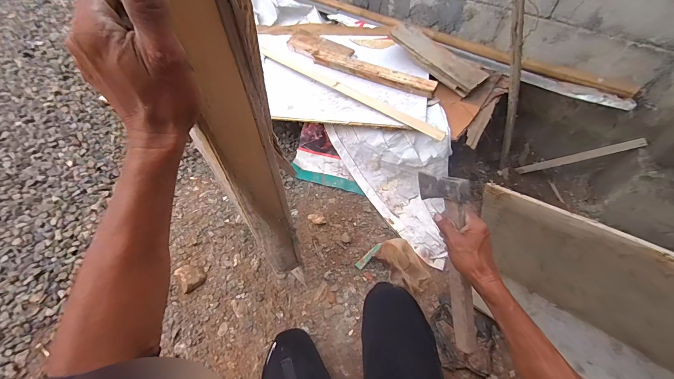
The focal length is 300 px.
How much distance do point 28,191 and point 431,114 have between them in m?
1.573

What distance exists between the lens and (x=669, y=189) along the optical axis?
3.866 ft

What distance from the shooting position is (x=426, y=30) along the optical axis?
4.786ft

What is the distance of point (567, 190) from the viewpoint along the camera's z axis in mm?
1495

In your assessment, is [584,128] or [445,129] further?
[584,128]

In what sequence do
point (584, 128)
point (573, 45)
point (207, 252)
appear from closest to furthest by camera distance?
point (207, 252) → point (573, 45) → point (584, 128)

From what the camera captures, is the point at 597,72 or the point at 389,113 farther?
the point at 597,72

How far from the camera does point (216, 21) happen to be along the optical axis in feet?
0.818

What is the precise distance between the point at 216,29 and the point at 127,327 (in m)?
0.260

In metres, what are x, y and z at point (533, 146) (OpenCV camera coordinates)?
(1.035, -0.225, 1.597)

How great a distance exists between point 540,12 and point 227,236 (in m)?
1.489

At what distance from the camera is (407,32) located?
4.348 ft

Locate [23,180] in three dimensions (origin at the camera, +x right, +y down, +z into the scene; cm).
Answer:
(-121.6, -3.4, 117.9)

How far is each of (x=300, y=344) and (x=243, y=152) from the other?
1.888 feet

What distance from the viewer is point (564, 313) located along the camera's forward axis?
34.15 inches

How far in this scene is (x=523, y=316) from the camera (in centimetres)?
43.4

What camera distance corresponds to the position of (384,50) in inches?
54.94

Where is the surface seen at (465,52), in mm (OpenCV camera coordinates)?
(586, -625, 1388)

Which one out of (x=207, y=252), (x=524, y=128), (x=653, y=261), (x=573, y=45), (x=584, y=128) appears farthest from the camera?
(x=524, y=128)

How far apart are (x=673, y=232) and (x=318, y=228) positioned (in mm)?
1479

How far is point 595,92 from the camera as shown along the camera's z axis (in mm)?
1204

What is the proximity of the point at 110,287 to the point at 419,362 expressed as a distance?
1.810 feet
